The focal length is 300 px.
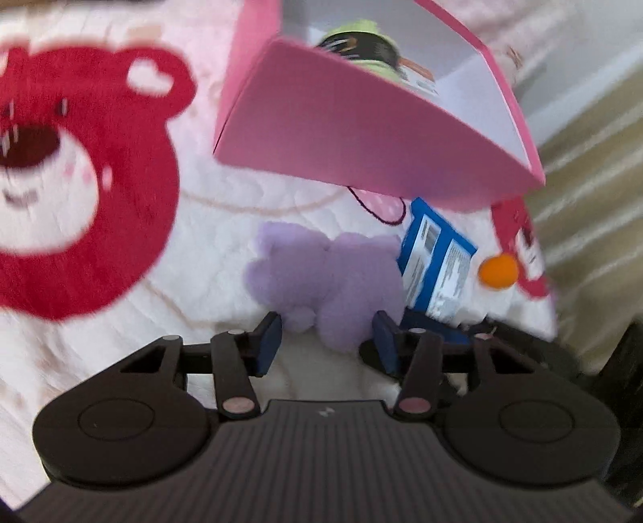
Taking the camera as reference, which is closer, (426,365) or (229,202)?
(426,365)

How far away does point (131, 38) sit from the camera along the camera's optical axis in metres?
0.158

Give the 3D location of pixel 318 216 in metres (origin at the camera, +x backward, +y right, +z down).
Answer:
(-0.207, -0.005, -0.023)

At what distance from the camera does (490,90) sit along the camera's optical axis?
281 millimetres

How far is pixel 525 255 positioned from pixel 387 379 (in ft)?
1.022

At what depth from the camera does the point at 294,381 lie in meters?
0.163

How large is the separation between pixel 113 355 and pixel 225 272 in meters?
0.080

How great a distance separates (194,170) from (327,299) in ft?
0.369

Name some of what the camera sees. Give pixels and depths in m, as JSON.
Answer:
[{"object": "purple plush toy", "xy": [330, 278], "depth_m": 0.160}, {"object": "pink box", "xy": [362, 141], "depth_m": 0.169}]

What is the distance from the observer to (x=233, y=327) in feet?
0.511

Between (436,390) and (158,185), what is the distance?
0.171 meters

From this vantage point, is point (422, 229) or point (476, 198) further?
point (476, 198)

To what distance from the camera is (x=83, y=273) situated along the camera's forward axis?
0.394 ft

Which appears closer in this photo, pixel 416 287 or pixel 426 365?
pixel 426 365

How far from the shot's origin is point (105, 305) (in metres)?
0.122

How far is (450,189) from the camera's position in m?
0.243

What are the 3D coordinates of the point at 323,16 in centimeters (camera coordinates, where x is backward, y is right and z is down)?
(-24.9, -0.2, -24.9)

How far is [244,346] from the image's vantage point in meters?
0.100
